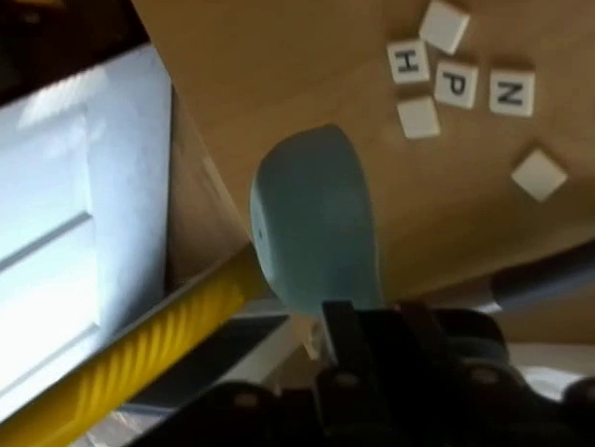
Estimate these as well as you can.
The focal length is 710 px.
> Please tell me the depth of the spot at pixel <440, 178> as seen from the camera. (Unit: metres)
Roughly 0.377 metres.
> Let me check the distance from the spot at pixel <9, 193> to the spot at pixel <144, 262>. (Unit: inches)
About 22.7 inches apart.
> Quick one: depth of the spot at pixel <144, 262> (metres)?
It's about 1.985 metres away.
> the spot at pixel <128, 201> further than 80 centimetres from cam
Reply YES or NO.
YES
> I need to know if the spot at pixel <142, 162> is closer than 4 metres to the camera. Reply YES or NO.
YES
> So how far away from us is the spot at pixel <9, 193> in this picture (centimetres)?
146.4 centimetres.
